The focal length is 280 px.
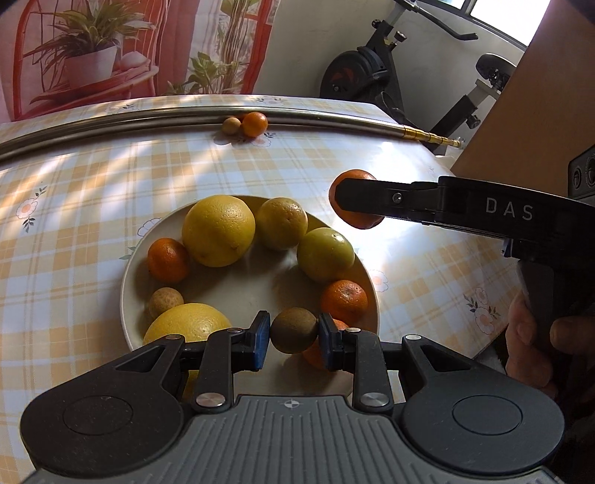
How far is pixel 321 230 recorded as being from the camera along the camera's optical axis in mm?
218

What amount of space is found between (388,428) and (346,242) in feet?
0.562

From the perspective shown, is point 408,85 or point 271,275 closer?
point 271,275

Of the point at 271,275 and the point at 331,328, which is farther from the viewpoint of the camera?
the point at 271,275

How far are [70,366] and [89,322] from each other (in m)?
0.038

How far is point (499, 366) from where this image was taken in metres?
0.233

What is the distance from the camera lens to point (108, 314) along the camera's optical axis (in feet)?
0.553

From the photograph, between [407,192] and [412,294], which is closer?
[407,192]

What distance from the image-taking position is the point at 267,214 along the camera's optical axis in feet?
0.714

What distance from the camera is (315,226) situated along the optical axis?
0.818ft

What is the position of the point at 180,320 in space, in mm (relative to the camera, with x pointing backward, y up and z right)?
(-138, -36, -60)

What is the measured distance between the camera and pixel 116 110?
33.5cm

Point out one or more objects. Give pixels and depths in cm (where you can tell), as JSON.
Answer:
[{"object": "small brown round fruit", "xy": [294, 331], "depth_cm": 12.8}, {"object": "exercise bike", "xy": [372, 71], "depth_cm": 100.0}, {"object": "small tan fruit", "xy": [231, 126], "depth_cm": 33.8}, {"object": "white plate", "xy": [223, 298], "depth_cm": 20.3}, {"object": "brown cardboard box", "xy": [539, 112]}, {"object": "long metal rod", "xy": [112, 125], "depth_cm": 28.0}]

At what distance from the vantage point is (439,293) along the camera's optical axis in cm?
27.0

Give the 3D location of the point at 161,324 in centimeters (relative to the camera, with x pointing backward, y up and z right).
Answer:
(-13.4, -3.8, -7.0)

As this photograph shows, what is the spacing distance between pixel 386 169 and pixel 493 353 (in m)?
0.304

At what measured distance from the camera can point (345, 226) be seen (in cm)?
29.3

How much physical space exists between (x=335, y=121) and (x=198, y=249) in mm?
355
